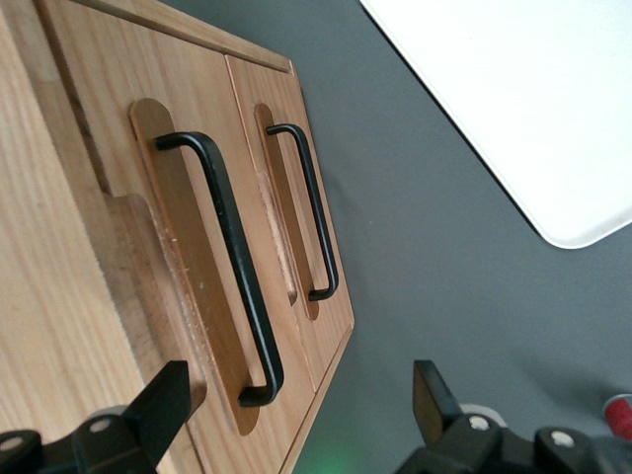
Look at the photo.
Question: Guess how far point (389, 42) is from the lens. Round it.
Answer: It's about 16 inches away.

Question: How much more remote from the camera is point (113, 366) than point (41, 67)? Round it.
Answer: Depth difference is 1 inch.

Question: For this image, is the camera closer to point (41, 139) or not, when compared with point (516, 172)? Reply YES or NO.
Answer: YES

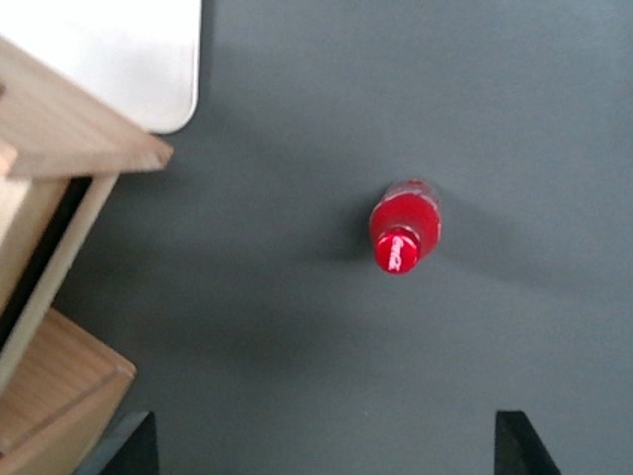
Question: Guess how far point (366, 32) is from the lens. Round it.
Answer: It's about 20 inches away.

